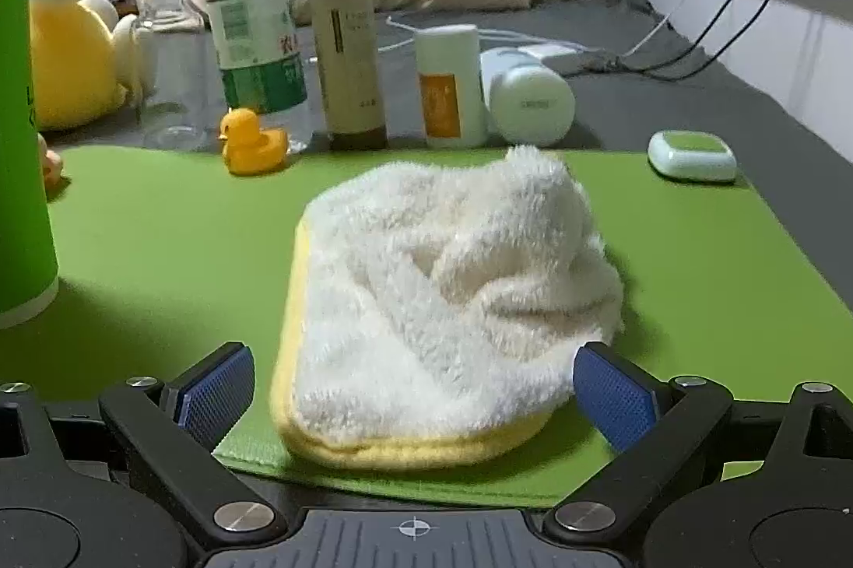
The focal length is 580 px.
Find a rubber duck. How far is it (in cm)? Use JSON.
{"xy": [252, 152], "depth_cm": 36.9}
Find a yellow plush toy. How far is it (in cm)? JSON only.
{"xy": [79, 89], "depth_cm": 47.3}
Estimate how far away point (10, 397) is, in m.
0.075
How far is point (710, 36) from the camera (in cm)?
78.0
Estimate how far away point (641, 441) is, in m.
0.072
